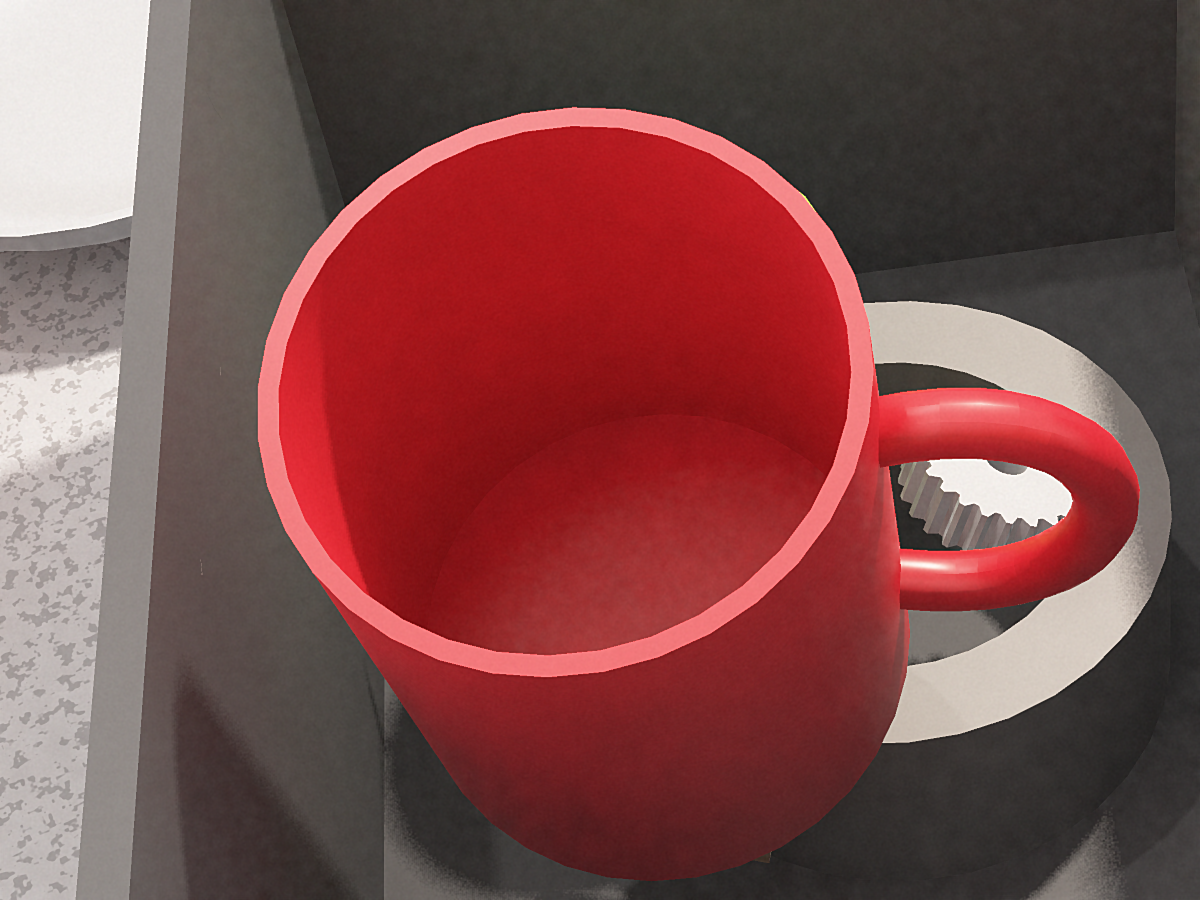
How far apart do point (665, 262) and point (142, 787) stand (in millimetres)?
117

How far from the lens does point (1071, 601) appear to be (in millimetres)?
533

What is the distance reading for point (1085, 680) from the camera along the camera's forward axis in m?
0.524

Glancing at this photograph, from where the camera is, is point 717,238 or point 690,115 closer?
point 717,238

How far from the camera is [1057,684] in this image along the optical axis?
522 mm

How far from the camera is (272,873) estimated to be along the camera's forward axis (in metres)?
0.469

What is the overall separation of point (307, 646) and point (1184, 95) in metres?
0.228

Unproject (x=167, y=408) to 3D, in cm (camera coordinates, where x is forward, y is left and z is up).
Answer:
(43.8, 6.7, 0.6)

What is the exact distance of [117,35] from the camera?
753mm

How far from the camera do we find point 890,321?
0.585 metres

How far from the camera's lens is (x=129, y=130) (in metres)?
0.728

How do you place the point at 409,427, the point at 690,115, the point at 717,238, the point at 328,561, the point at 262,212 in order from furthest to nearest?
the point at 690,115 → the point at 262,212 → the point at 409,427 → the point at 717,238 → the point at 328,561

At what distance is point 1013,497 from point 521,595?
3.97 inches

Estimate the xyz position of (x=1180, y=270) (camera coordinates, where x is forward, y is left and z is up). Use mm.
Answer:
(647, -132, 41)

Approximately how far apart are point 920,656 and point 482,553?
0.131 meters

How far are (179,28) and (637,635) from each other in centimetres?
13.2

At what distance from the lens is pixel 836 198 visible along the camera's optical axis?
0.642 meters

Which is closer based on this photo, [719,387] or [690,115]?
[719,387]

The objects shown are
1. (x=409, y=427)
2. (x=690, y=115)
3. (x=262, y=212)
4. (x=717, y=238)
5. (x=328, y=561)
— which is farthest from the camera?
(x=690, y=115)

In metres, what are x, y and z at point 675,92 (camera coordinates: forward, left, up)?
(0.615, -0.016, 0.077)

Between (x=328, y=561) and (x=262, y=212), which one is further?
(x=262, y=212)

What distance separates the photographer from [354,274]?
41.3 centimetres

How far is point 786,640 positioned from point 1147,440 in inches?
7.22
